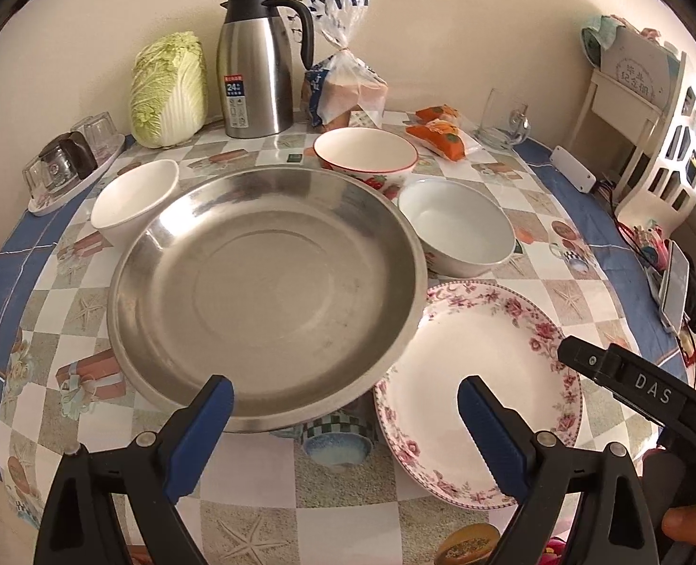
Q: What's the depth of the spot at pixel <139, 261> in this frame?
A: The camera is separated from the spot at pixel <139, 261> by 19.4 centimeters.
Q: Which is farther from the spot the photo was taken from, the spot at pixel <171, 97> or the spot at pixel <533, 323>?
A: Between the spot at pixel <171, 97> and the spot at pixel <533, 323>, the greater distance from the camera belongs to the spot at pixel <171, 97>.
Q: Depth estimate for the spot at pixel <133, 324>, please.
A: The estimated depth of the spot at pixel <133, 324> from the camera is 16.5 centimeters.
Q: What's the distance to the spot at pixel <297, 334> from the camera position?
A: Along the camera's viewing axis, the spot at pixel <297, 334> is 19.3 centimeters out.
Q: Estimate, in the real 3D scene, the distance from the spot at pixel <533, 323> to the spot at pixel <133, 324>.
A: The 3D distance between the spot at pixel <533, 323> and the spot at pixel <133, 324> comes to 32.4 centimeters.
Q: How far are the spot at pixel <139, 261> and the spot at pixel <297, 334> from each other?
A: As the crow flies, the spot at pixel <139, 261> to the spot at pixel <297, 334> is 14.6 centimeters.
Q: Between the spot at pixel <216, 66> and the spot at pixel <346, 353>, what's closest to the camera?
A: Between the spot at pixel <216, 66> and the spot at pixel <346, 353>, the lens is nearest to the spot at pixel <346, 353>.
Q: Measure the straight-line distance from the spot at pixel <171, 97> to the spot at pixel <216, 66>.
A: The segment joining the spot at pixel <171, 97> and the spot at pixel <216, 66> has a length of 8.9 centimeters.
